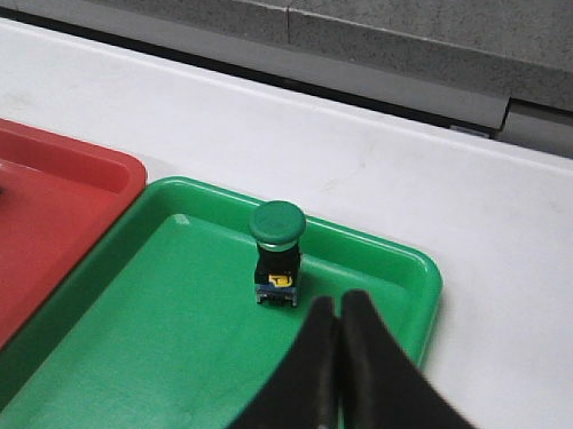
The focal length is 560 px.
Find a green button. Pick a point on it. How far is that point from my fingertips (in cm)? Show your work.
Where the fingertips would meet: at (349, 338), depth ≈ 11.7 cm
Green button: at (277, 220), depth ≈ 37.5 cm
Forward = object depth − fingertip depth = 37.5 − 11.7 = 25.8 cm
Right of the fingertips ≈ -4.1 cm
Down from the fingertips ≈ -0.7 cm
Straight-line distance = √(forward² + right² + down²) = √(25.8² + (-4.1)² + (-0.7)²) = 26.1 cm
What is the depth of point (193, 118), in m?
0.577
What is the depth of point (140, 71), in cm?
63.3
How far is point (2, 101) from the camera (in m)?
0.585
